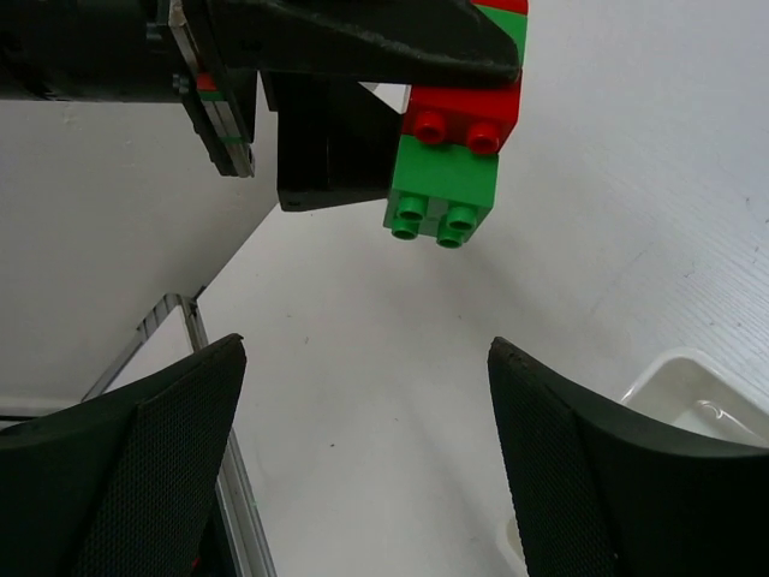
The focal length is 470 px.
Across, is the green brick at pixel (445, 185) bigger than 2 inches? nope
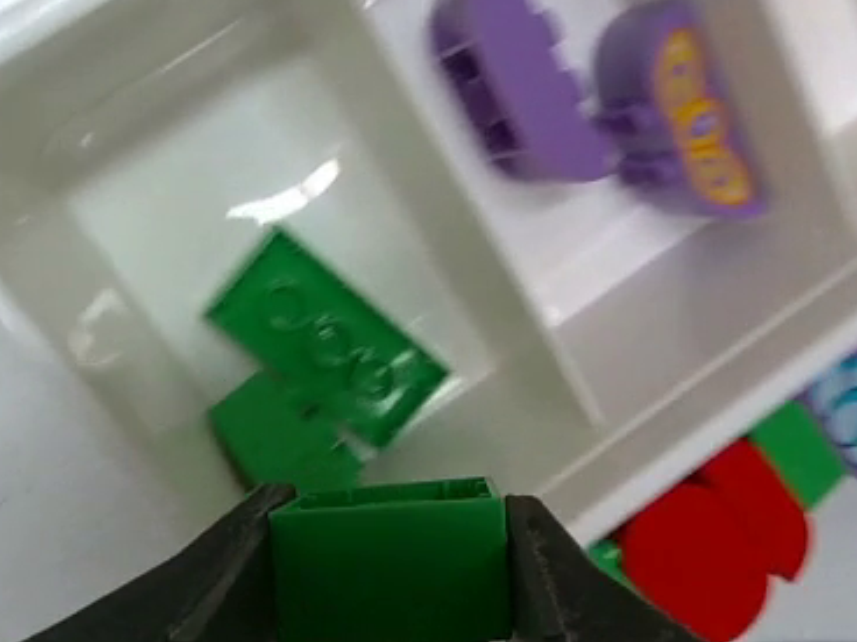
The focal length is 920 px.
Across, is the purple brick at pixel (669, 119) bigger than 2.1 inches? nope
